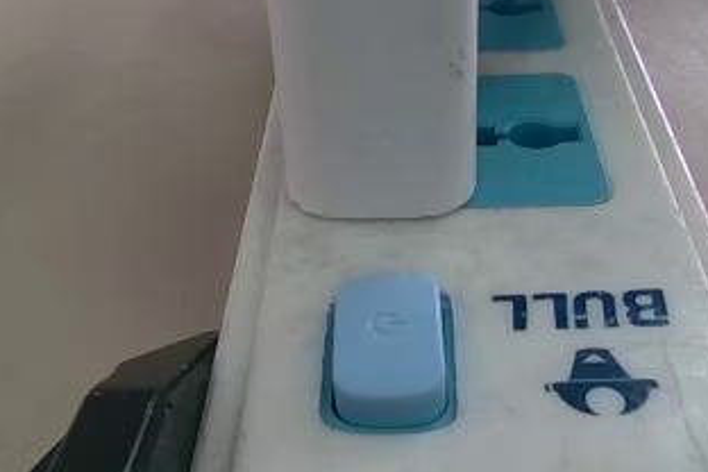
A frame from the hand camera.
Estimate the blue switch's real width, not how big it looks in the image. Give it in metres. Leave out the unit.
0.012
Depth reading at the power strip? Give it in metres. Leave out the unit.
0.084
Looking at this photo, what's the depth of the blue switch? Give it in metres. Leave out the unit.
0.087
